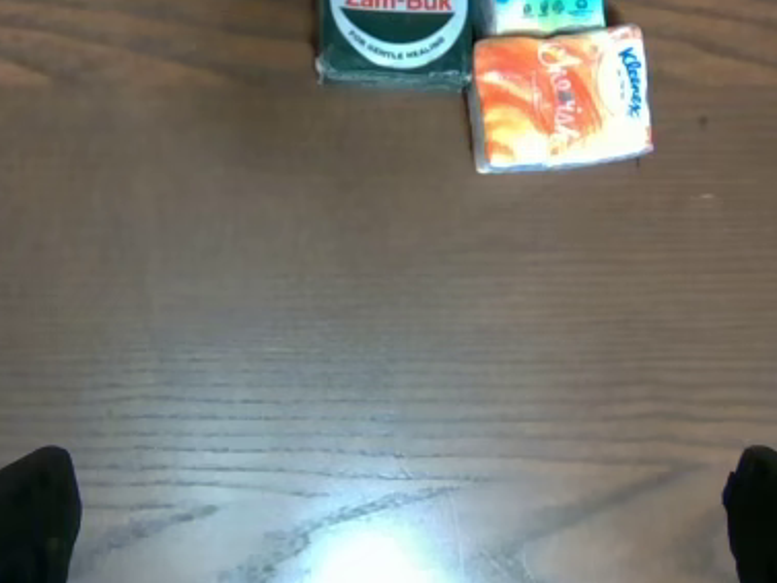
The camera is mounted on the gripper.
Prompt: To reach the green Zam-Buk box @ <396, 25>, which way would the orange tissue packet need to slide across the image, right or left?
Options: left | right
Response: left

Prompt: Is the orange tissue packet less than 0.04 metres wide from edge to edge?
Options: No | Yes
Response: No

